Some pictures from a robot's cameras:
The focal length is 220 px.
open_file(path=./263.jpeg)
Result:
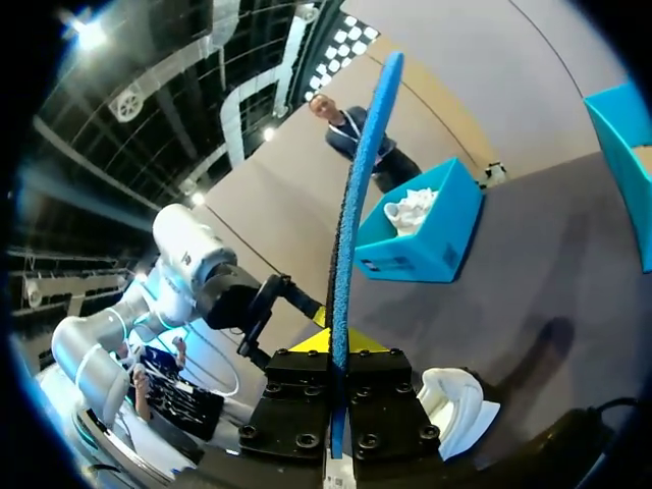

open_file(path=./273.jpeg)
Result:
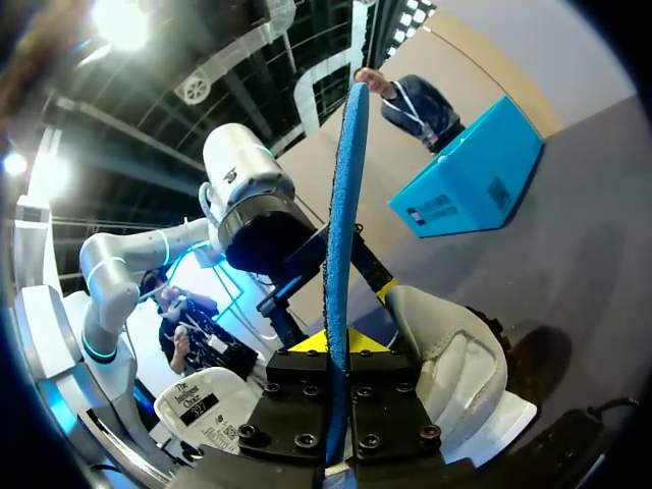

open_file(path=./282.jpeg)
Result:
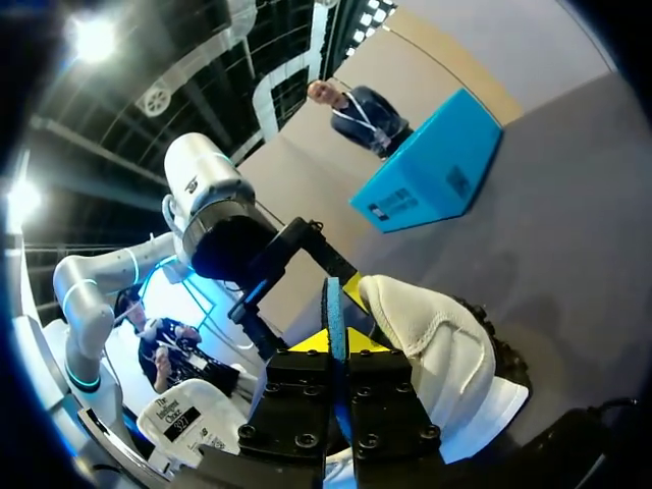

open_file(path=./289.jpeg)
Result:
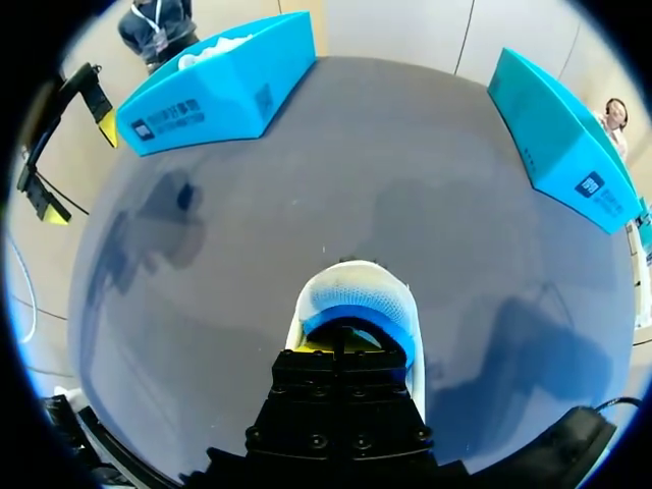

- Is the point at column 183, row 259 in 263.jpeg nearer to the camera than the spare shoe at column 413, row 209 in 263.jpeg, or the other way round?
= point at column 183, row 259 in 263.jpeg
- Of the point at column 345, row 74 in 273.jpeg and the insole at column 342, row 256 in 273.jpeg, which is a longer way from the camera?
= point at column 345, row 74 in 273.jpeg
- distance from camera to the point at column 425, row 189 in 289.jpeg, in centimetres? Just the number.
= 21.6
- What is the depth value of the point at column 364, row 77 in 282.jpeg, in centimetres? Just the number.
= 153.6
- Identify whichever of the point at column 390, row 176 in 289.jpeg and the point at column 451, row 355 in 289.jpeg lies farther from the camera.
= point at column 390, row 176 in 289.jpeg
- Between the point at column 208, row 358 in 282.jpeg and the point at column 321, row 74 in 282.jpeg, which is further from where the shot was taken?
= point at column 321, row 74 in 282.jpeg
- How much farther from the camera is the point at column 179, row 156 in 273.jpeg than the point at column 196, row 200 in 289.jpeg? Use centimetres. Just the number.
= 325.4
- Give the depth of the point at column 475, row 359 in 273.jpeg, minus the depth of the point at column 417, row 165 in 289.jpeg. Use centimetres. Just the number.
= -15.2
